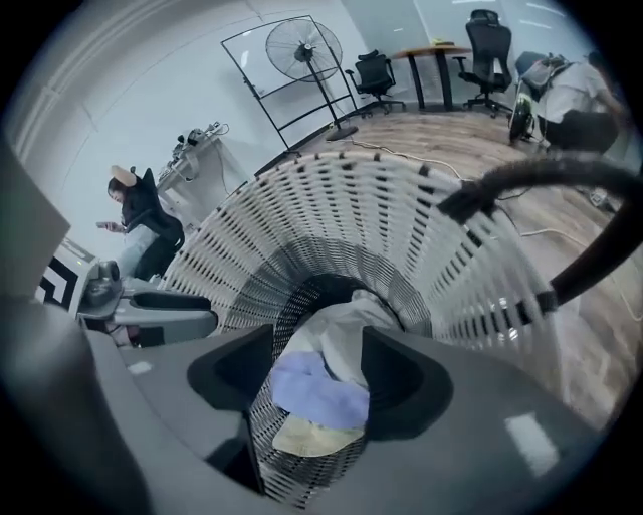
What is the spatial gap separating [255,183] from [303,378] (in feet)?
1.089

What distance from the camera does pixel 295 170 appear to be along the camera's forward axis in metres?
0.184

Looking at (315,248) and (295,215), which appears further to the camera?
(315,248)

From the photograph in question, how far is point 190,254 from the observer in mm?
196

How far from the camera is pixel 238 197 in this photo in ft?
0.709

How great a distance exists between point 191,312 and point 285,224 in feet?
0.674

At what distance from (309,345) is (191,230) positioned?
1971mm

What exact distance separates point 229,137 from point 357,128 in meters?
1.528

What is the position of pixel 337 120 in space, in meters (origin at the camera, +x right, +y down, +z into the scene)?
(0.207, -1.533, 1.415)

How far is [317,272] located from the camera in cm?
38.0

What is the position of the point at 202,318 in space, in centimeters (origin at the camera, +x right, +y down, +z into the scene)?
(-11.2, 6.3, 11.8)

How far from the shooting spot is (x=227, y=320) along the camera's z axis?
25.8 centimetres

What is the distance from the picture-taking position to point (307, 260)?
1.138 feet

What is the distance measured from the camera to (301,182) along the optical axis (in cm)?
19.6

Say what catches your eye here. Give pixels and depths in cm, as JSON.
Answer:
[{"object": "white garment", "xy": [340, 327], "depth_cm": 25.5}, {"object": "lavender cloth", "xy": [315, 393], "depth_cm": 19.4}]

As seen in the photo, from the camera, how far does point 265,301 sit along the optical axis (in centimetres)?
33.4

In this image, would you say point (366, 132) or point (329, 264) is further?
point (366, 132)

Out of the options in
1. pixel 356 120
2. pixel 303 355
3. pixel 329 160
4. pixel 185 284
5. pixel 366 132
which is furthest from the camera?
pixel 356 120
